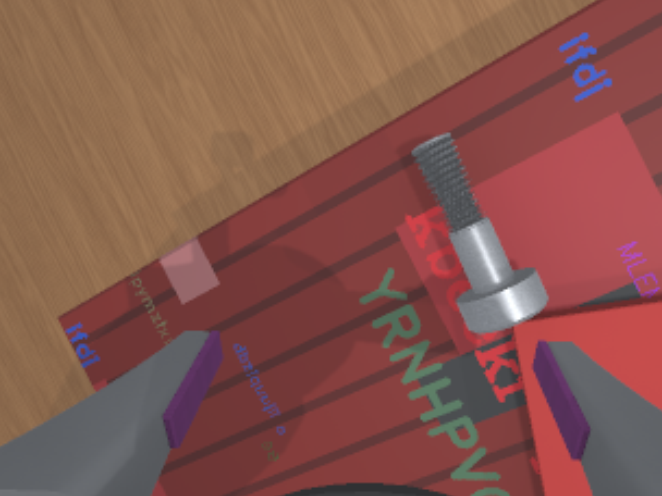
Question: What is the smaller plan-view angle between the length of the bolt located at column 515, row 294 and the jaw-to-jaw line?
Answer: 63°

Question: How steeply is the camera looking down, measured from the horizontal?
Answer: 71°

